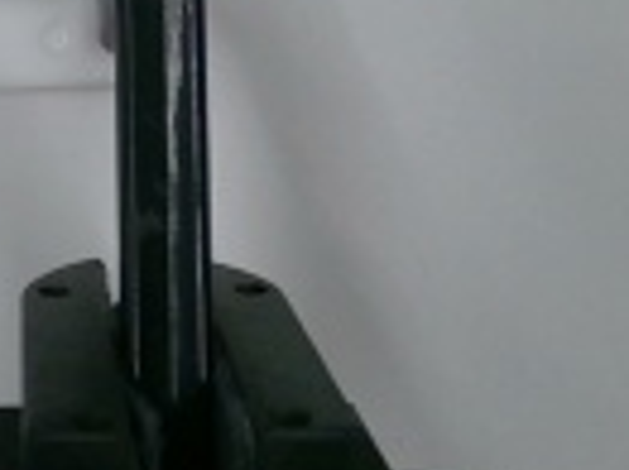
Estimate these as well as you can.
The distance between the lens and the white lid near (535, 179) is 15 centimeters.
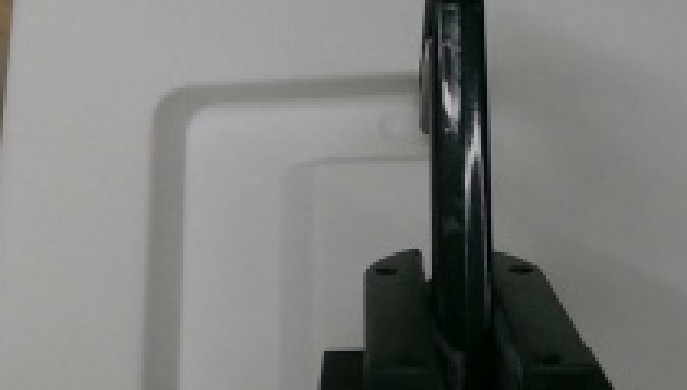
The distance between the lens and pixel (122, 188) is 16 centimeters.
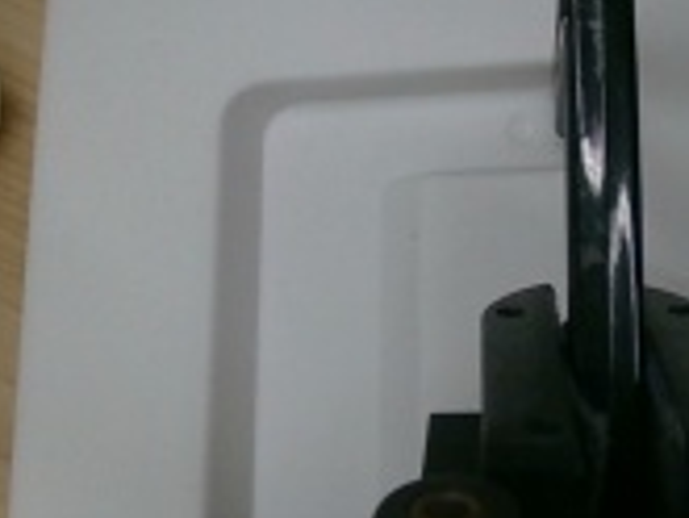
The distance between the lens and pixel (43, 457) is 18 centimeters.
